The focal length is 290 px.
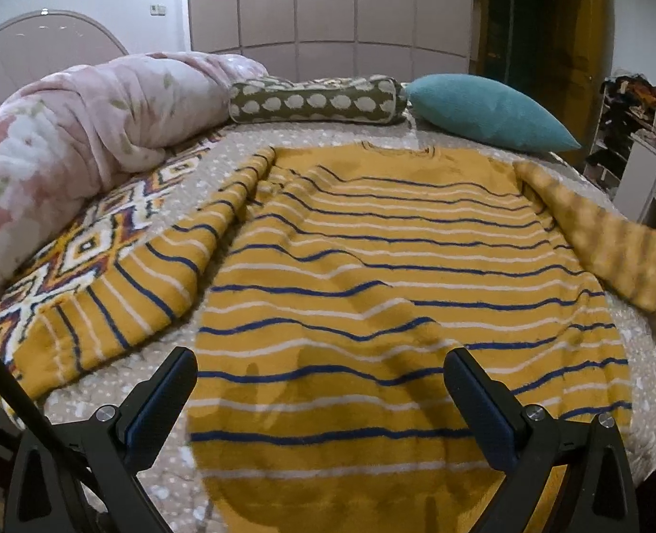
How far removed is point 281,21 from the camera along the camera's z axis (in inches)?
60.29

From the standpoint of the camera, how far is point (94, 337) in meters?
0.172

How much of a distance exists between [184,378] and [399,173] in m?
0.367

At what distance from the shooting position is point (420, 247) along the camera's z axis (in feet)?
0.878

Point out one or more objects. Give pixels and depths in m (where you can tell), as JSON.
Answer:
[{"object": "teal pillow", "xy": [489, 112], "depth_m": 0.484}, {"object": "patterned blanket", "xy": [85, 245], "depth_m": 0.291}, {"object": "pink floral duvet", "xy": [53, 169]}, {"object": "spotted bolster", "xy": [314, 101], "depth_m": 0.564}, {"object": "yellow sweater", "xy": [385, 289], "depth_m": 0.209}]

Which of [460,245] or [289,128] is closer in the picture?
[460,245]

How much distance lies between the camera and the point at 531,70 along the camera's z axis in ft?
6.688

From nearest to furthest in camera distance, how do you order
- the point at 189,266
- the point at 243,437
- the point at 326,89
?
the point at 243,437, the point at 189,266, the point at 326,89

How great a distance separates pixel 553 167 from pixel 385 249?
1.769ft

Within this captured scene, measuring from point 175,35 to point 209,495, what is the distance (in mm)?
2470

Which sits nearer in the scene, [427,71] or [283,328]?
[283,328]

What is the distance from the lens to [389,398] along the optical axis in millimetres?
152

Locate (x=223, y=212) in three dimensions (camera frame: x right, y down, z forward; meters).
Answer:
(-0.102, -0.053, 0.271)

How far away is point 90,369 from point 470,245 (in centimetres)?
35.3

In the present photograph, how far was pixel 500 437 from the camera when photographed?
6.0 cm

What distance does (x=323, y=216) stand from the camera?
0.306 m

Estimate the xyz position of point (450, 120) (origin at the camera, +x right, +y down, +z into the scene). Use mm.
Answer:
(259, -306, 523)

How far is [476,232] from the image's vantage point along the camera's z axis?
28.2cm
